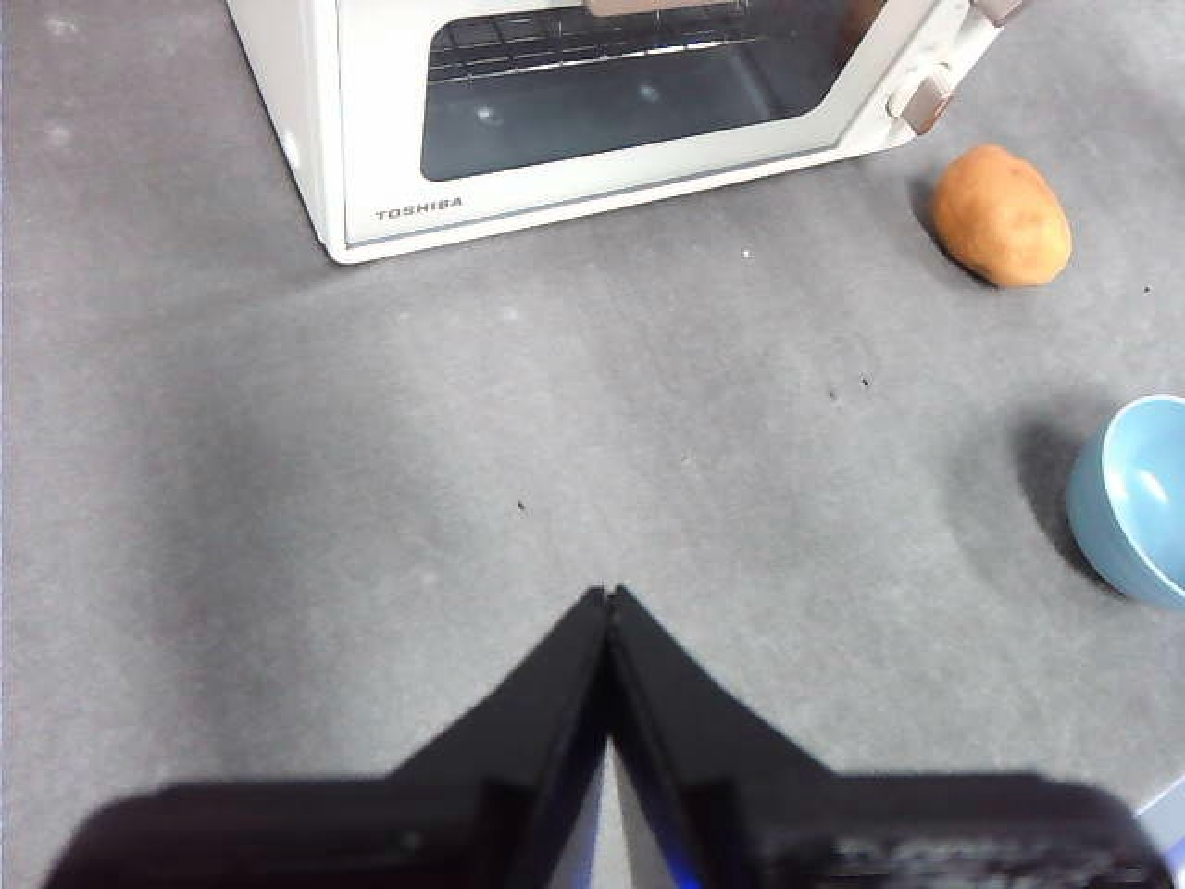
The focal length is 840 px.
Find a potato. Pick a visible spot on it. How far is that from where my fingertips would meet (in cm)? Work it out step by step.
Where the fingertips would meet: pixel (613, 647), depth: about 12.3 cm
Potato: pixel (1000, 217), depth: about 50.6 cm
Forward = object depth - fingertip depth = 50.6 - 12.3 = 38.3 cm
Right of the fingertips: about 23.5 cm
Down from the fingertips: about -16.6 cm
Straight-line distance = sqrt(forward^2 + right^2 + down^2) = sqrt(38.3^2 + 23.5^2 + (-16.6)^2) = 47.9 cm
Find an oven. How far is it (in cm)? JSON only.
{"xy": [611, 95], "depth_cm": 48.5}
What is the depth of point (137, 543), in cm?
35.4
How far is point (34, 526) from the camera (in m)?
0.346
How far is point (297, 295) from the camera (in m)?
0.416
